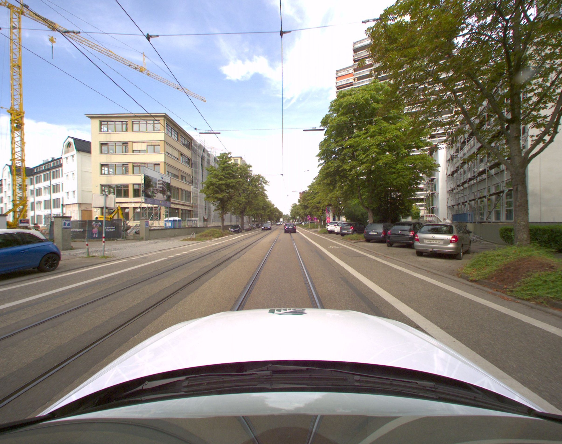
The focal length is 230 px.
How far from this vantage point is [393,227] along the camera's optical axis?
13.4m

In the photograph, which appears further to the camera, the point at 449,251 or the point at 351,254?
the point at 351,254

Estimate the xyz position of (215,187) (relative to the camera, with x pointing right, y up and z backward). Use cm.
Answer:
(-824, 427, -2895)

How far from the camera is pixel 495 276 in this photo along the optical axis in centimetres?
527

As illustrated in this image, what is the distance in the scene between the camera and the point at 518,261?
498 cm

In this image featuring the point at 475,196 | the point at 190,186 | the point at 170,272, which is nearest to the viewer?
the point at 170,272

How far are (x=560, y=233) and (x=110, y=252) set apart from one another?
21.8 meters

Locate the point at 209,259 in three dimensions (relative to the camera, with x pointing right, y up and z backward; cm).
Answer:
(-298, -156, -949)

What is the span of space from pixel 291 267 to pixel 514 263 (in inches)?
218

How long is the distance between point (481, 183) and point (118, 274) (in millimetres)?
27310

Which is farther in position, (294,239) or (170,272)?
(294,239)

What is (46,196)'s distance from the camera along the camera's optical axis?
66.8 metres

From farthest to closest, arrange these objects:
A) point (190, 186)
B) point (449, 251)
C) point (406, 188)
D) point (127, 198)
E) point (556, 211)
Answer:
1. point (190, 186)
2. point (127, 198)
3. point (406, 188)
4. point (556, 211)
5. point (449, 251)

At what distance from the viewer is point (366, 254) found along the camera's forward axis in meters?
10.5

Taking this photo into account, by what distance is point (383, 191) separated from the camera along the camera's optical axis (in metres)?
24.1

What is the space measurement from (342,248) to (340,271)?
6.28 m

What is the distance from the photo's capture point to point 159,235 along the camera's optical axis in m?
23.2

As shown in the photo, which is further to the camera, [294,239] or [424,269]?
[294,239]

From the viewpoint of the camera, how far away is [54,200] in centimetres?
6396

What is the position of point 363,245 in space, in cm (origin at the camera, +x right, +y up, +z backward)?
(525, -148, -1421)

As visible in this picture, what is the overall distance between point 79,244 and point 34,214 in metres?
80.6

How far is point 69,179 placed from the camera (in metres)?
50.2

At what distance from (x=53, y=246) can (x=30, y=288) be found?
2.90m
